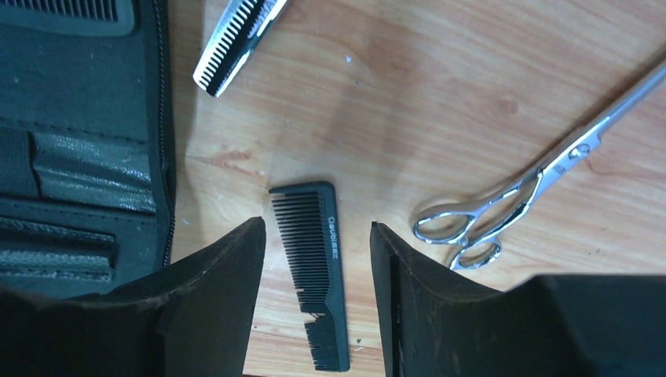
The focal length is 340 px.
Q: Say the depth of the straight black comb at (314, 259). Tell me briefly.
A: 17.7 cm from the camera.
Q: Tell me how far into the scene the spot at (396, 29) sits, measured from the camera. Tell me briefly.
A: It's 10.9 cm away.
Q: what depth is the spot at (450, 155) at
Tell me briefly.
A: That's 14.1 cm.
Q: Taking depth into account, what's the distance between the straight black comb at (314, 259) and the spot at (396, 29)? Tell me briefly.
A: It comes to 11.6 cm.
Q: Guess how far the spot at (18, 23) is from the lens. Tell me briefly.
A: 9.6 cm or so.
